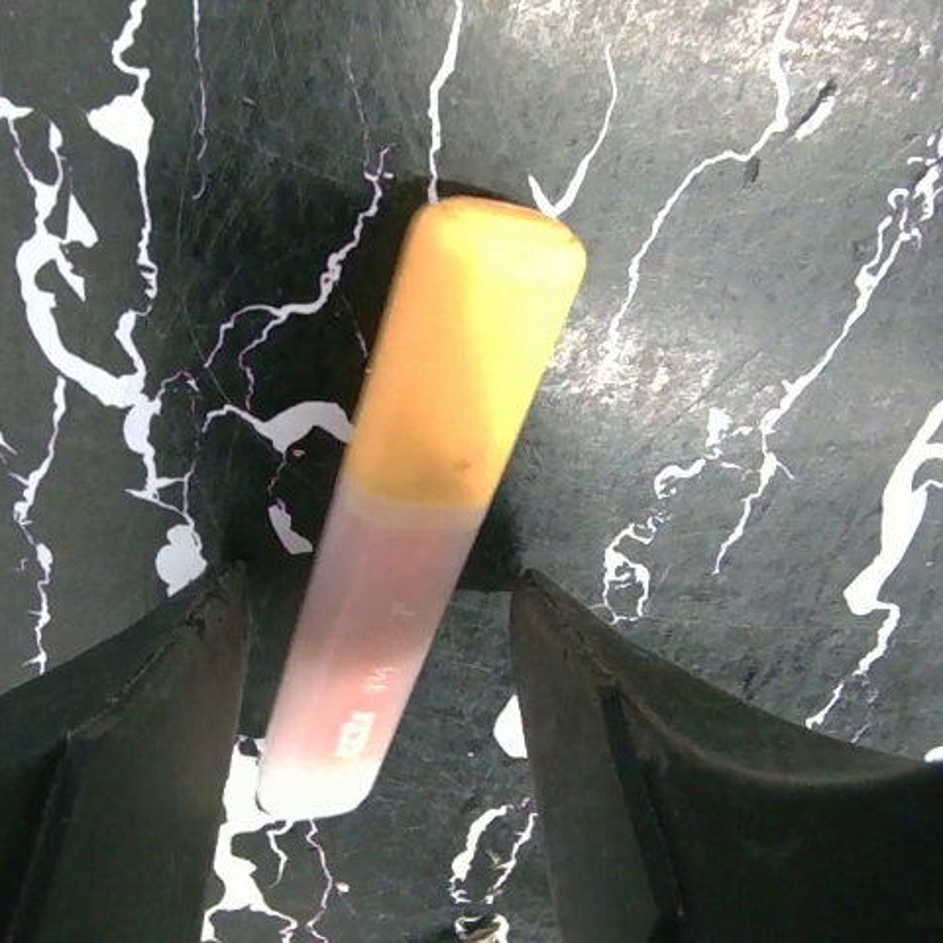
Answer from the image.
Determine whether the highlighter is wider than 50 mm.

No.

